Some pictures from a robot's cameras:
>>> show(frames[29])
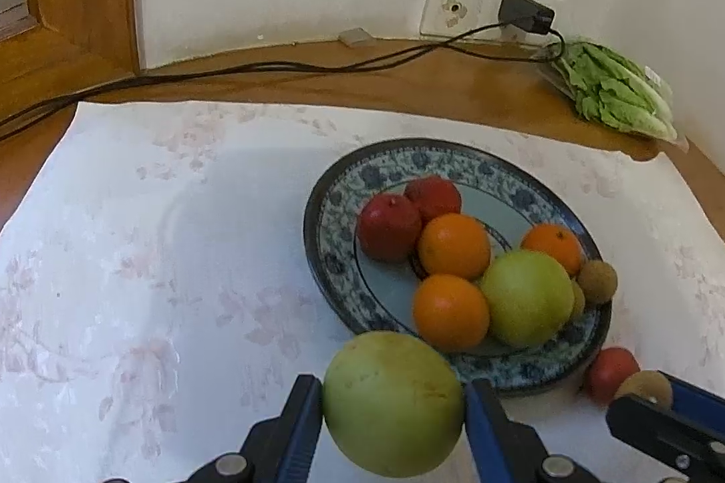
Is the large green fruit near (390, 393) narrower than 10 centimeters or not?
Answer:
yes
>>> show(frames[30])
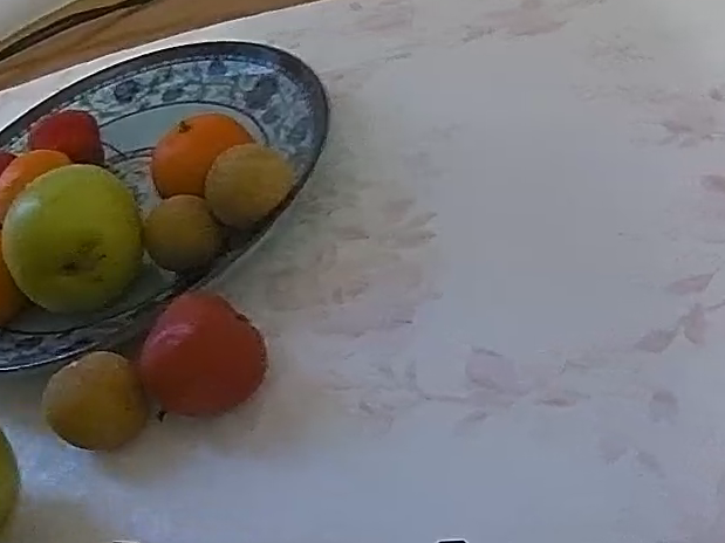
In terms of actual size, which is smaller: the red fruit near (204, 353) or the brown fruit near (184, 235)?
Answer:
the brown fruit
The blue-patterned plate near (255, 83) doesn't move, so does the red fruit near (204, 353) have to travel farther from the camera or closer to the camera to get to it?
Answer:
farther
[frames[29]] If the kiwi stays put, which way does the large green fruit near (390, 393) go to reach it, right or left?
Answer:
right
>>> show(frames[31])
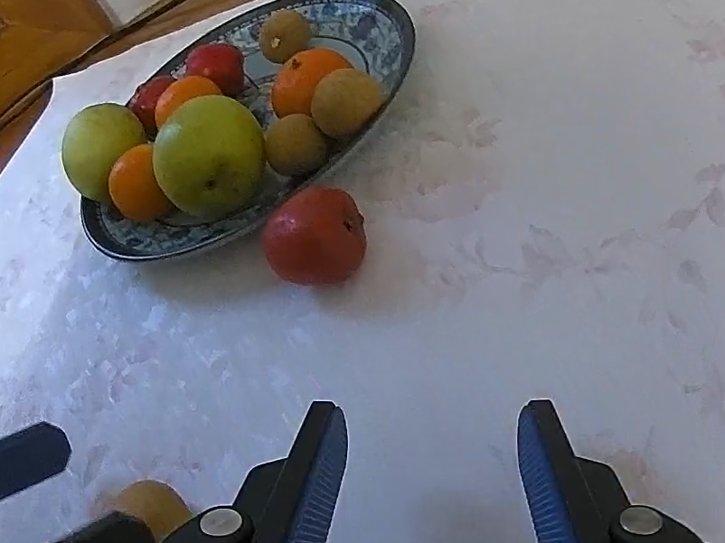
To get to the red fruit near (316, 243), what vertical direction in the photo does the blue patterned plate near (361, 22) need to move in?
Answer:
down
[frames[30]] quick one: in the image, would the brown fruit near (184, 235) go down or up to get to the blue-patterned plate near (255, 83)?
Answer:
up
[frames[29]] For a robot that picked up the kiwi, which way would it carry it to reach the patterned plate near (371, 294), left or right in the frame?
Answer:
left
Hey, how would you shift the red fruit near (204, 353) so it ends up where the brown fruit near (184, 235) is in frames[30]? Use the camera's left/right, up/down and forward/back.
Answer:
1.0 centimeters left, 3.5 centimeters up and 3.2 centimeters forward
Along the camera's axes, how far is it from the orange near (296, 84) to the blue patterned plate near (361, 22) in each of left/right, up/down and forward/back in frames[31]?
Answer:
1.7 centimeters right, 5.1 centimeters up and 5.2 centimeters forward
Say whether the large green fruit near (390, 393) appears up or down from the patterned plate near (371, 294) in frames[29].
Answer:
down
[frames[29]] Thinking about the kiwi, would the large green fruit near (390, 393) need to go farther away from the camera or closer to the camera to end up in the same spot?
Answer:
farther
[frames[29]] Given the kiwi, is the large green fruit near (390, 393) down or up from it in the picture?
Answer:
down
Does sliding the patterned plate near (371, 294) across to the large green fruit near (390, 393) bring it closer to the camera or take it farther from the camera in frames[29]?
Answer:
closer
